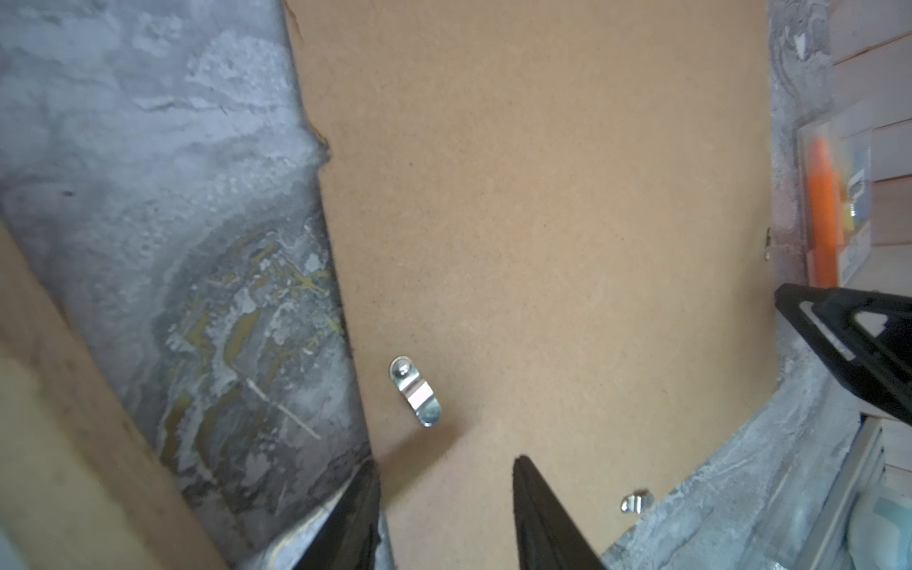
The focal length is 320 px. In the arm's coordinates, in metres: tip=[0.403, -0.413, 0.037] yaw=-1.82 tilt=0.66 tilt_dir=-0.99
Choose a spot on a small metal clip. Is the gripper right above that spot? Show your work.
Small metal clip: at (413, 386)
Where the gripper would land: (420, 453)
Offset right in the image ≈ -0.003 m
Offset up in the image ≈ 0.022 m
Image right, in the arm's axes = (cos(yaw), sin(yaw)) = (cos(-1.82), sin(-1.82)) = (-0.247, -0.969)
Image up, in the arm's axes = (-sin(yaw), cos(yaw)) = (0.969, -0.247)
Move = offset right × image right + offset up × image up = -0.003 × (-0.247, -0.969) + 0.022 × (0.969, -0.247) = (0.022, -0.003) m
New position = tip + move = (0.403, -0.413) + (0.022, -0.003) = (0.425, -0.416) m
Length of the move = √(0.022² + (-0.003)²) = 0.022 m
Lined up (within 0.02 m)? 0.022 ≥ 0.02, so no
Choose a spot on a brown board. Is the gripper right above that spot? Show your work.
Brown board: at (546, 173)
Where the gripper would land: (420, 453)
Offset right in the image ≈ 0.051 m
Offset up in the image ≈ 0.096 m
Image right, in the arm's axes = (cos(yaw), sin(yaw)) = (cos(-1.82), sin(-1.82)) = (-0.247, -0.969)
Image up, in the arm's axes = (-sin(yaw), cos(yaw)) = (0.969, -0.247)
Move = offset right × image right + offset up × image up = 0.051 × (-0.247, -0.969) + 0.096 × (0.969, -0.247) = (0.080, -0.073) m
New position = tip + move = (0.403, -0.413) + (0.080, -0.073) = (0.483, -0.486) m
Length of the move = √(0.080² + (-0.073)²) = 0.108 m
Lined up (within 0.02 m)? 0.108 ≥ 0.02, so no
